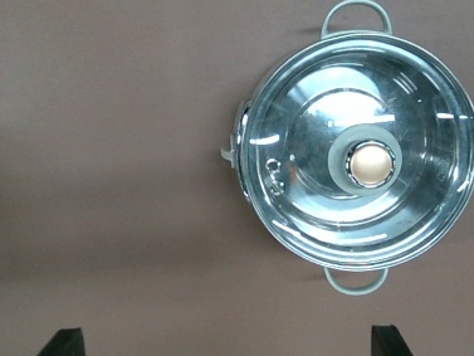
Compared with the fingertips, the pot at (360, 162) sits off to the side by 4.0 in right.
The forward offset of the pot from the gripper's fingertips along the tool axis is 10.9 in.
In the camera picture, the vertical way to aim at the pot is up.
